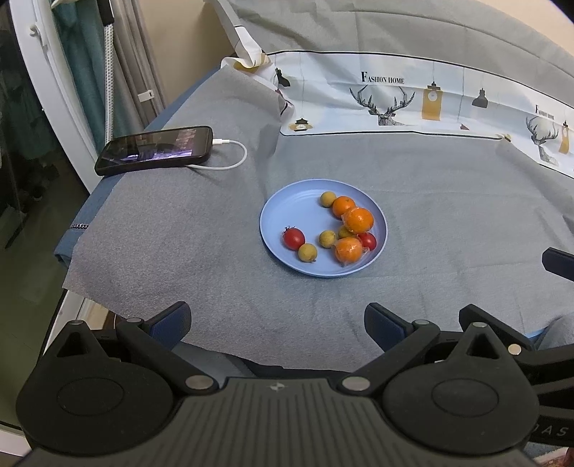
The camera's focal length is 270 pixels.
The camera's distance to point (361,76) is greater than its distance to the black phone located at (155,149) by twenty-eight centimetres.
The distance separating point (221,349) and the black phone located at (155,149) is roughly twenty-five centimetres.
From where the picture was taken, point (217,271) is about twenty-nine centimetres away.
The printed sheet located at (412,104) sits sixty-one centimetres from the camera.
